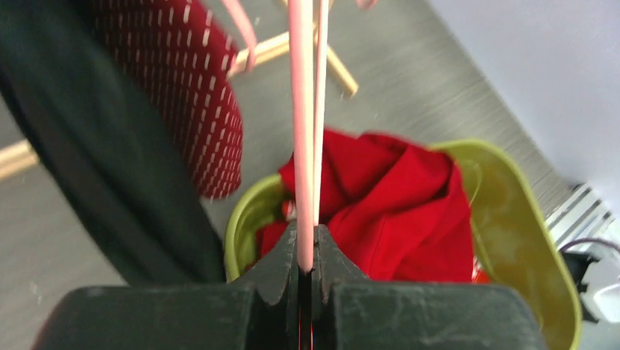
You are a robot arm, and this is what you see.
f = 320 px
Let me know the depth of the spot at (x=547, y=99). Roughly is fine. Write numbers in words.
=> Sixty-four centimetres
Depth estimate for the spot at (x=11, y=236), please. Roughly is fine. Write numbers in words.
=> Forty centimetres
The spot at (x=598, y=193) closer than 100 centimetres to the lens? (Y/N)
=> Y
